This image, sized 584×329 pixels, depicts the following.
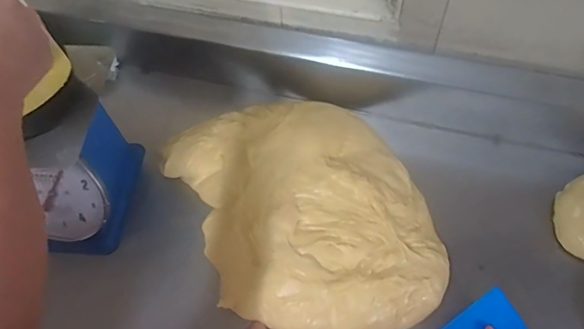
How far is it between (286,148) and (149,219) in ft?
1.149

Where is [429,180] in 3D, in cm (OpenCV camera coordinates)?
(27.7, 3.4, 82.9)

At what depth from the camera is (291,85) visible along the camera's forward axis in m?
0.922

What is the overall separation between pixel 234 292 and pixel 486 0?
2.071 feet

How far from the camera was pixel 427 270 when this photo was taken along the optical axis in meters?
0.664

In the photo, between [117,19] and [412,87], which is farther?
[117,19]

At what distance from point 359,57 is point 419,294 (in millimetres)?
457

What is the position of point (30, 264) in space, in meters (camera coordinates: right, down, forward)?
(-0.218, 0.085, 0.345)

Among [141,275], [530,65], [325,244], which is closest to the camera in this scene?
[325,244]

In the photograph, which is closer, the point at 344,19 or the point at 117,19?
the point at 344,19

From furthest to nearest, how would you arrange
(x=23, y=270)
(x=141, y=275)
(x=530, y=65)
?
(x=141, y=275)
(x=530, y=65)
(x=23, y=270)

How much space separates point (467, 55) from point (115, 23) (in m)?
0.737

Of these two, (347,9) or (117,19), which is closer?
(347,9)

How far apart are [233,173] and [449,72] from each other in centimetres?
45.2

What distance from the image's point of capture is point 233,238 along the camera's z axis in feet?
2.323

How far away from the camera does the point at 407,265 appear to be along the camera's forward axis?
2.171 ft

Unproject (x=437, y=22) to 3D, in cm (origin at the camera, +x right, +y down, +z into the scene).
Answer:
(25.2, -24.3, 74.0)

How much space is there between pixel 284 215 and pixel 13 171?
0.432 metres

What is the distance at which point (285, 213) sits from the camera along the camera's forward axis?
0.722m

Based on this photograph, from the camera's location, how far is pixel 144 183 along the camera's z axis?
90.2 cm

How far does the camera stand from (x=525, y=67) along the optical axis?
0.751m

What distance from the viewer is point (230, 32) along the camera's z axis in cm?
88.8

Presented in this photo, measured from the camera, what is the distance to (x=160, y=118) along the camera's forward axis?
3.544 feet
